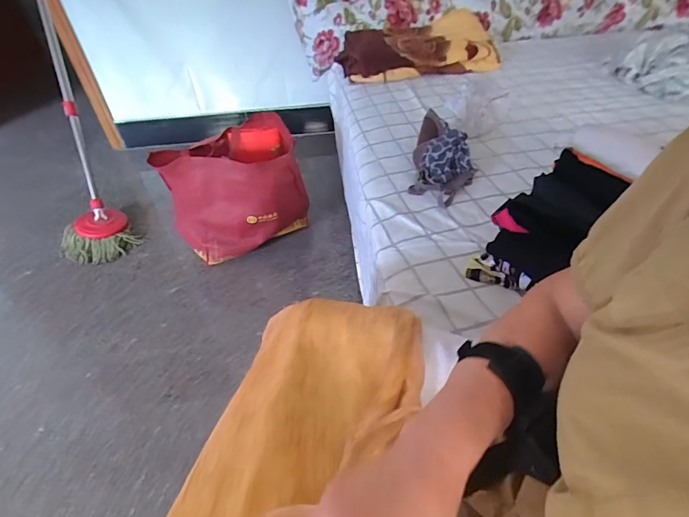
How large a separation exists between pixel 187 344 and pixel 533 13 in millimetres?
1681

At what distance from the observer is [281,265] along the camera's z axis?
1.242 meters

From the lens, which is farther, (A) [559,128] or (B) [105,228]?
(B) [105,228]

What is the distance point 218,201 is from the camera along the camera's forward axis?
1.153m

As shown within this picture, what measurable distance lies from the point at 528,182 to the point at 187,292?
975 mm

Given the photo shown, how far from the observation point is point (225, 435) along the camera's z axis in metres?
0.395

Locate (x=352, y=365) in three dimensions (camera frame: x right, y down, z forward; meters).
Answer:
(0.009, 0.115, 0.423)

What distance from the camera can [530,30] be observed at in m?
1.506

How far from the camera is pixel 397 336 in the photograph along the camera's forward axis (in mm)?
436

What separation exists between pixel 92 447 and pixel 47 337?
0.432 m

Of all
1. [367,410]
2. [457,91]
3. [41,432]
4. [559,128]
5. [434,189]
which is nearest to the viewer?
[367,410]

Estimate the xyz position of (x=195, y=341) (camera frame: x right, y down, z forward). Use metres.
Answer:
(-0.397, 0.221, 1.050)

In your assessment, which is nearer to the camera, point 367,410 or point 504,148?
point 367,410

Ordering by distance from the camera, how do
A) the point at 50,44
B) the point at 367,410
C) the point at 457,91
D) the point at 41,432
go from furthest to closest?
the point at 50,44 > the point at 457,91 > the point at 41,432 > the point at 367,410

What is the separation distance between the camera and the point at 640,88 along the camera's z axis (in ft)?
3.757

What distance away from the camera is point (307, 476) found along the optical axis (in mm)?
352

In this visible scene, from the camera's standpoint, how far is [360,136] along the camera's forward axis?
1004 mm

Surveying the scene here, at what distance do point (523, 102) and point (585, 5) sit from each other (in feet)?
2.526

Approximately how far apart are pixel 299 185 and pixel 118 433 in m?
0.819

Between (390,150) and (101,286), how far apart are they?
1010 millimetres

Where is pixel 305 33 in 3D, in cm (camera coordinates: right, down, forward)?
(-15.0, -87.6, 151.8)

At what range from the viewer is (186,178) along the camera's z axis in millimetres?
1207

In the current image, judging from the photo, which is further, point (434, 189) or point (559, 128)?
point (559, 128)
